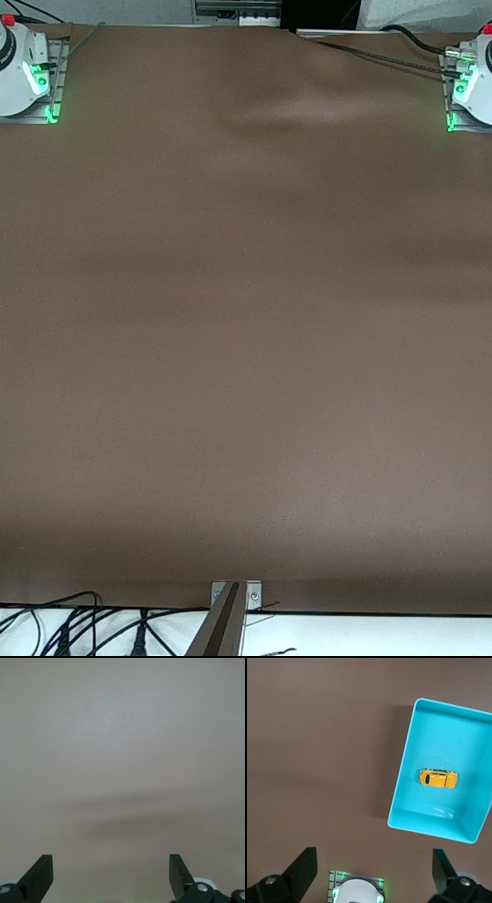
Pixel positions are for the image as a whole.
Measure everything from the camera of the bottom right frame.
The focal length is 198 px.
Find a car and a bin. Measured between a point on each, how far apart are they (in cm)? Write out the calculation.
Car: at (438, 778), depth ≈ 53.1 cm
Bin: at (480, 826), depth ≈ 49.7 cm
Gap in the image plane ≈ 15.6 cm
Depth gap = 53.1 - 49.7 = 3.4 cm
Distance = √(gap in the image plane² + depth gap²) = √(15.6² + 3.4²) = 16.0 cm
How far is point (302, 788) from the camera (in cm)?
60.0
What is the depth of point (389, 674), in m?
0.493
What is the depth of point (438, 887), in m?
0.128
